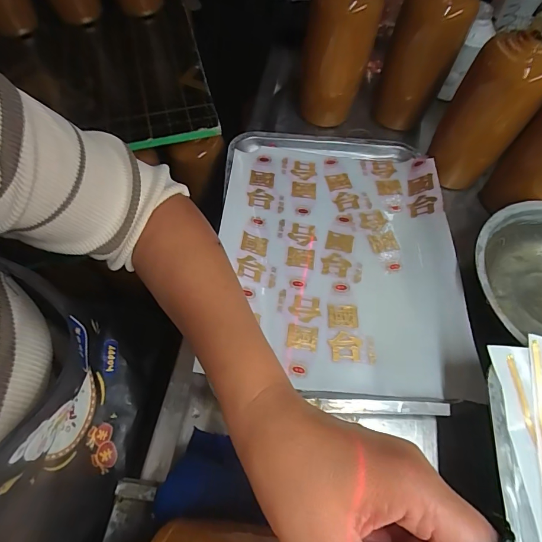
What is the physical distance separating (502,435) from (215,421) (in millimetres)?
228

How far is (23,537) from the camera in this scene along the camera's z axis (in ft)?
0.710

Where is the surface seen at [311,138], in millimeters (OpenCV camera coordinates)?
(55, -181, 489)

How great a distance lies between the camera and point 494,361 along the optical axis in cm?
29.2

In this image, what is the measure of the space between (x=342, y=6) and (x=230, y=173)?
0.743ft

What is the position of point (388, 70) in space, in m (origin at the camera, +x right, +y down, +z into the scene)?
(0.175, -0.299, 0.537)

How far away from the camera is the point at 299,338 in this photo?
362 millimetres

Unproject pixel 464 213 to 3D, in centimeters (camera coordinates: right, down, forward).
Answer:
(25.2, -7.5, 47.0)

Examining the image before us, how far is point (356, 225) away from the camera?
1.428ft

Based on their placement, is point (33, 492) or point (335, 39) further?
point (335, 39)

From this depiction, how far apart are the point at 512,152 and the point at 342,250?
22.4 cm

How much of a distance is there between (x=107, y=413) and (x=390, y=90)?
541mm

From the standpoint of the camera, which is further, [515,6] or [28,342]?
[515,6]

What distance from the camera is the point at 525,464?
0.266 metres

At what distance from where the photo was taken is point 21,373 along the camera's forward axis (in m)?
0.220

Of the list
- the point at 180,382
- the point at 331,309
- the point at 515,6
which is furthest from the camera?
the point at 515,6

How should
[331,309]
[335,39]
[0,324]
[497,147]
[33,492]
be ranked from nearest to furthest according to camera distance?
1. [0,324]
2. [33,492]
3. [331,309]
4. [497,147]
5. [335,39]

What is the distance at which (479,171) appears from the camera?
44.9cm

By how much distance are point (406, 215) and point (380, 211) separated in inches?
1.30

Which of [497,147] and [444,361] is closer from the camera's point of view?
[444,361]

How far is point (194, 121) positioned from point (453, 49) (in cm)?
34.0

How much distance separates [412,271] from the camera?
40.0cm

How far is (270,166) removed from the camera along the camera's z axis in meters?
0.471
